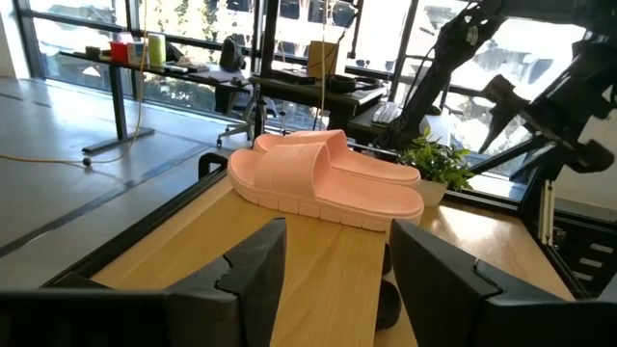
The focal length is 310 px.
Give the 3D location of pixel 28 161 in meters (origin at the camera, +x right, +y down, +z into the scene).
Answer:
(-1.867, -0.099, 2.035)

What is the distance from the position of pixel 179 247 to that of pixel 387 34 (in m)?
2.80

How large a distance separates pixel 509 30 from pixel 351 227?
9.652ft

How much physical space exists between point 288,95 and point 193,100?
2.51 meters

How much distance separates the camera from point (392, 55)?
2723 mm

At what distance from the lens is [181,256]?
28.8cm

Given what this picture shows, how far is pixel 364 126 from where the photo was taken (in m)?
1.06

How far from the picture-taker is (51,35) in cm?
335.9

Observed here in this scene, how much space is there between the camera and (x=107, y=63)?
79.29 inches

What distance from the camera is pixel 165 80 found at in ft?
10.72

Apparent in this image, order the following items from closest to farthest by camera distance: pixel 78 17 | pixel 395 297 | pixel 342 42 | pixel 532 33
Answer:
1. pixel 395 297
2. pixel 342 42
3. pixel 532 33
4. pixel 78 17

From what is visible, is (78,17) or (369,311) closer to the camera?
(369,311)

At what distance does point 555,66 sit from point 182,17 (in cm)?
343.3

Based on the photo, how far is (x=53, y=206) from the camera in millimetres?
1672

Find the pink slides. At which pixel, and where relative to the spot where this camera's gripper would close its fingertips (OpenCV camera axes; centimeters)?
(323,178), offset (0.5, -1.6, 27.1)

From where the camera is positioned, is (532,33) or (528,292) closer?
(528,292)

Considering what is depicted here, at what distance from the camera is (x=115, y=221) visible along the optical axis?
1645mm

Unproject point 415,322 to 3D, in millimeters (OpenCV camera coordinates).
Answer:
(28, 39, 84)
